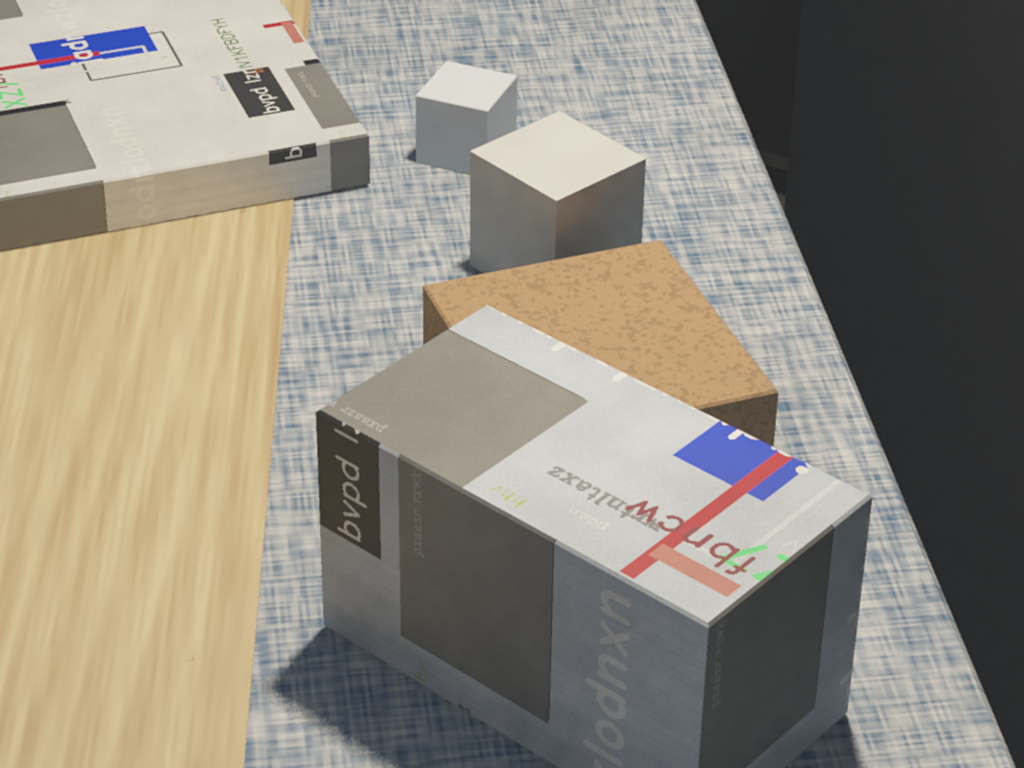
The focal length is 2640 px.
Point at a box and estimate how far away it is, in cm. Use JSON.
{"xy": [587, 556], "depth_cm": 63.5}
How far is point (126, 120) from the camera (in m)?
0.907
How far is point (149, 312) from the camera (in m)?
0.848
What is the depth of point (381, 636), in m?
0.708
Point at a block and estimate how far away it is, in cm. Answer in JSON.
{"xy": [552, 195], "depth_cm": 82.8}
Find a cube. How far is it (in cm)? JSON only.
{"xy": [462, 114], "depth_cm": 90.9}
